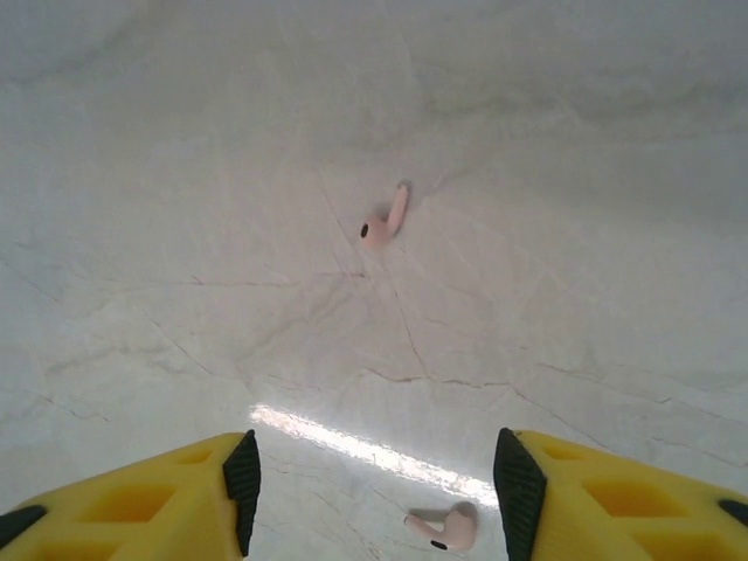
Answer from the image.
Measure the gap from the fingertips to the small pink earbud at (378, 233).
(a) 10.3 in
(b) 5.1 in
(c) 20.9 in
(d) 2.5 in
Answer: (b)
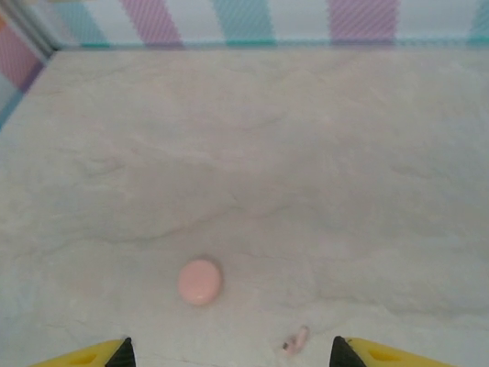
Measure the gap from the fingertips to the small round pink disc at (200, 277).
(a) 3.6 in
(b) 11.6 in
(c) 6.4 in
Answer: (b)
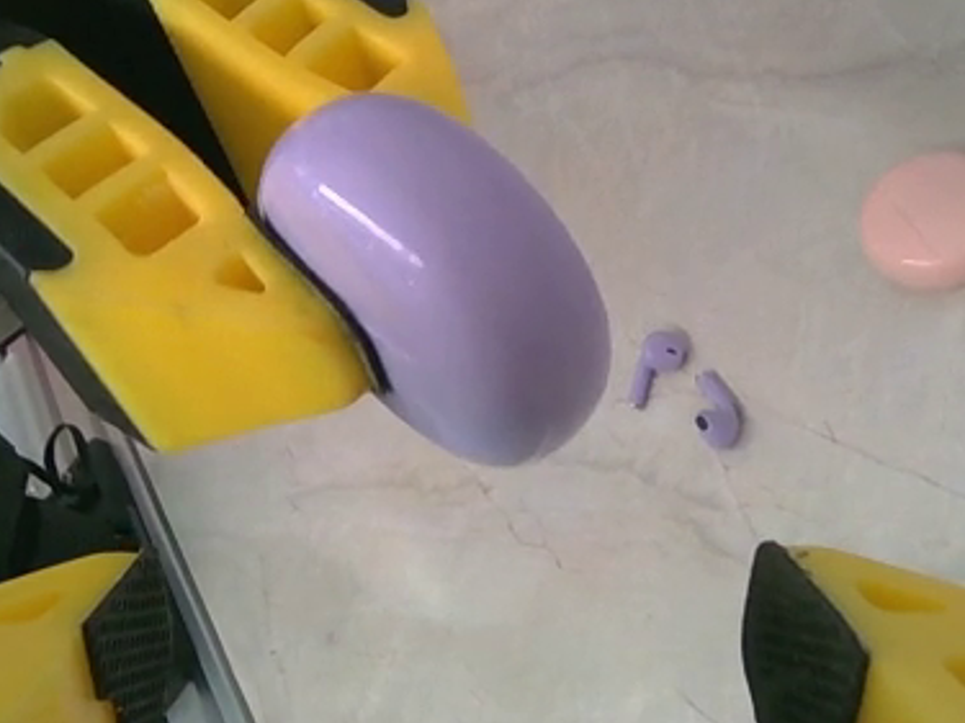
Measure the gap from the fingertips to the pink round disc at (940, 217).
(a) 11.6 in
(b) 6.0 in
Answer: (a)
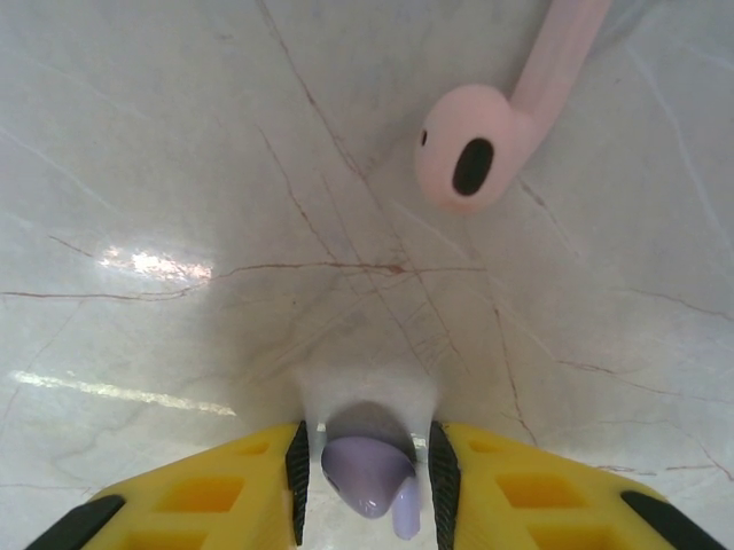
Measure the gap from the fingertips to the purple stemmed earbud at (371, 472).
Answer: 0.3 in
